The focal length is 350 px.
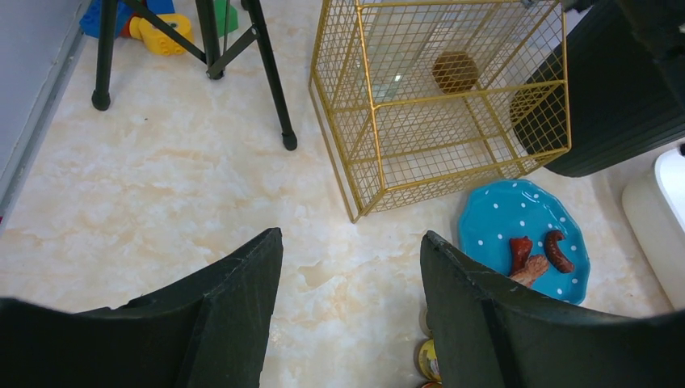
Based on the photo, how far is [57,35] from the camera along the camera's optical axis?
0.470 metres

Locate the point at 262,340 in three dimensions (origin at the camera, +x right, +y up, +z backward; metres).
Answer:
(-0.029, -0.050, -0.118)

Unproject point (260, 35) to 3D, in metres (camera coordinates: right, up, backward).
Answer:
(-0.085, 0.154, -0.338)

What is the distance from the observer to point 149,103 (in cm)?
44.2

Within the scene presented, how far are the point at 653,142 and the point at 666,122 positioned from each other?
4.5cm

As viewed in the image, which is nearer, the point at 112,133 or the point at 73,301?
the point at 73,301

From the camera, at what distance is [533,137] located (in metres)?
0.538

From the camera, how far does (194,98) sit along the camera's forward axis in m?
0.459

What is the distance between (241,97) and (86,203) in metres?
0.224

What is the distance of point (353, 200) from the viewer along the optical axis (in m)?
0.456

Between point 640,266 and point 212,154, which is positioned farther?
point 640,266

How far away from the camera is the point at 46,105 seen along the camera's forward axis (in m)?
0.410

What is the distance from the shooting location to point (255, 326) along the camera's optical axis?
0.358 ft

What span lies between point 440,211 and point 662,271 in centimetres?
35.0

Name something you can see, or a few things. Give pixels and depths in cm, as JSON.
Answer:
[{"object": "kitchen counter", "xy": [162, 202], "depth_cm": 40.0}]

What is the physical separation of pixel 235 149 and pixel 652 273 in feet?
2.090

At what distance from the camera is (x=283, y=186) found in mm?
442

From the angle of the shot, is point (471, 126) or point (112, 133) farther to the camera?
point (471, 126)
